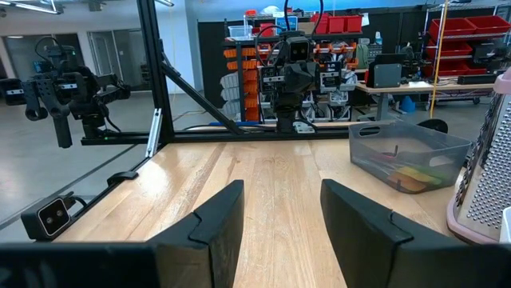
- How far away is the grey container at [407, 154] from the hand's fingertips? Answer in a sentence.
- That's about 40.8 centimeters.
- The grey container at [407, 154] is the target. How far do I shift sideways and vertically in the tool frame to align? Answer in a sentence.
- The gripper should go 24.2 centimeters to the right and 11.2 centimeters down.
